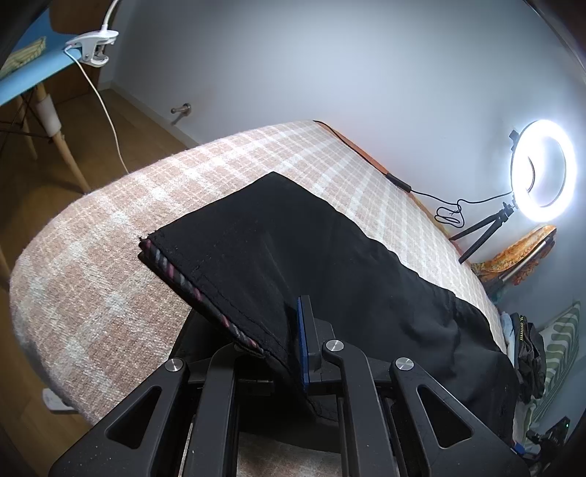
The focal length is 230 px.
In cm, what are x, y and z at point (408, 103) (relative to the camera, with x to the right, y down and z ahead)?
(28.3, -33.1, 40.4)

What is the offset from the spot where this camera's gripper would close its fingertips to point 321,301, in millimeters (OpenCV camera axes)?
(25, 8, 33)

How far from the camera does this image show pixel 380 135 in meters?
0.48

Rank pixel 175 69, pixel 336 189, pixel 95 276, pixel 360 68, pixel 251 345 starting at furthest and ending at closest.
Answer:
1. pixel 175 69
2. pixel 360 68
3. pixel 336 189
4. pixel 95 276
5. pixel 251 345

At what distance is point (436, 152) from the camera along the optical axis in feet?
1.43

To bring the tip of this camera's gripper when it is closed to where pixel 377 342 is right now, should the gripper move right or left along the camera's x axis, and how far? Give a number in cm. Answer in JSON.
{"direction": "right", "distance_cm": 7.4}

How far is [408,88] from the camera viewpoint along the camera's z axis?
1.245 ft

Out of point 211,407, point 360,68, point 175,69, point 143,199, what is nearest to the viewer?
point 211,407

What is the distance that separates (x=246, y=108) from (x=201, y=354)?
0.67 metres

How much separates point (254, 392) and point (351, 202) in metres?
0.28

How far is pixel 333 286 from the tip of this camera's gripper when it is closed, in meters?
0.06

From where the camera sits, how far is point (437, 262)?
0.35m

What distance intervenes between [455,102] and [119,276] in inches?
25.45

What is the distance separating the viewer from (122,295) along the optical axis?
0.338 ft

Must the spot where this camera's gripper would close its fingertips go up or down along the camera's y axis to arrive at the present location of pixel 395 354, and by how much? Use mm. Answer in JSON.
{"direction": "down", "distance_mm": 60}

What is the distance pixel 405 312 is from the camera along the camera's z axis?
200mm

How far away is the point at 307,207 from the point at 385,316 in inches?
5.08

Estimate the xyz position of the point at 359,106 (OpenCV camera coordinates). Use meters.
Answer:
(0.174, -0.337, 0.462)

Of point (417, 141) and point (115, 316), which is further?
point (417, 141)

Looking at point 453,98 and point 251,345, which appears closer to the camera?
point 251,345

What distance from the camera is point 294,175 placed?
26.8 centimetres

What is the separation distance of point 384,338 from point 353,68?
56.0 cm

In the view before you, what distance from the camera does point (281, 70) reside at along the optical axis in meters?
0.48

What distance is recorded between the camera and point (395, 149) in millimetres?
485

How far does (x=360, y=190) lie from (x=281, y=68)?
426mm

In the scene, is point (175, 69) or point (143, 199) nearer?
point (143, 199)

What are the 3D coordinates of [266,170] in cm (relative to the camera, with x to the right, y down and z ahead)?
(-2.5, -8.3, 24.6)
